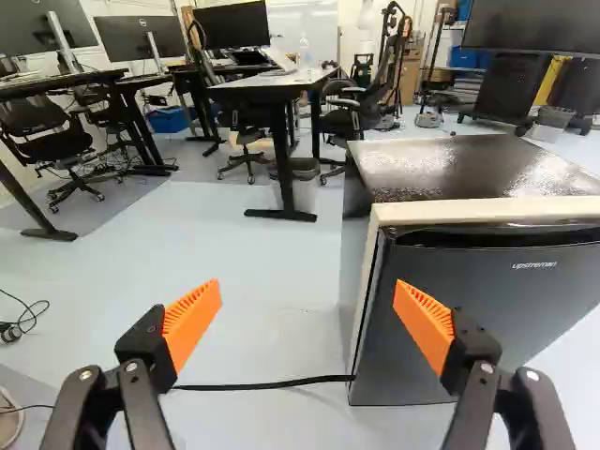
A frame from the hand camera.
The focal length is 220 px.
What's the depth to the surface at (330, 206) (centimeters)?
172.4
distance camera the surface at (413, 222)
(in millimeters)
329
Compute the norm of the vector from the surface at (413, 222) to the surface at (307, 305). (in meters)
0.813
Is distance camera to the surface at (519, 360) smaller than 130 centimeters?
Yes
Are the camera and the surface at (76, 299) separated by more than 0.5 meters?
Yes
